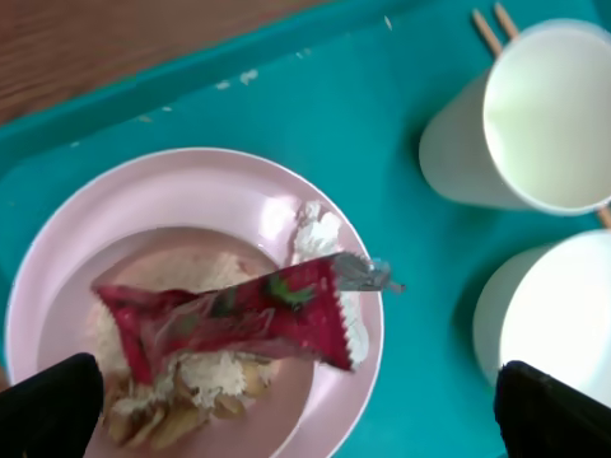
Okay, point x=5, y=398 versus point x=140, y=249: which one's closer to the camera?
point x=5, y=398
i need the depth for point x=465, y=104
7.1 inches
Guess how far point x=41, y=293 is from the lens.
7.9 inches
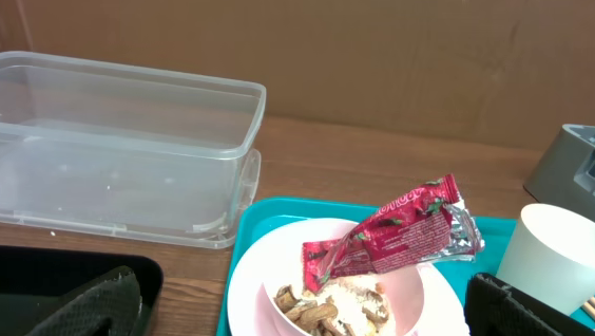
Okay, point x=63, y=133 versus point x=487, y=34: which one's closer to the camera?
point x=63, y=133
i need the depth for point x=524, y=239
10.7 inches
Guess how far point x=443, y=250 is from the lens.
8.9 inches
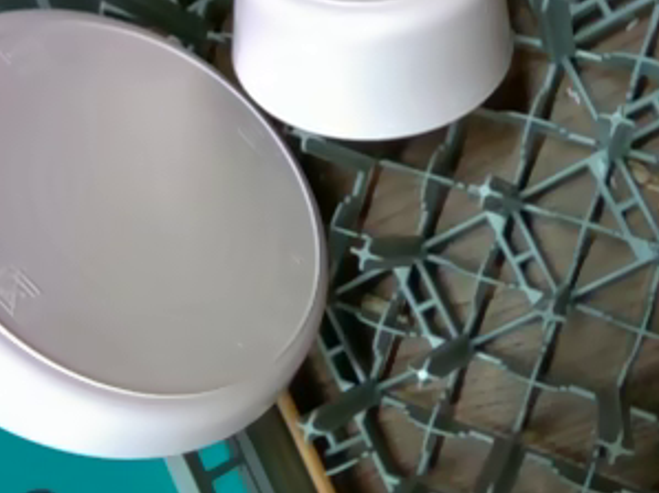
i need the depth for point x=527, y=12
13.0 inches
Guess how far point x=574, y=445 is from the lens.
13.0 inches
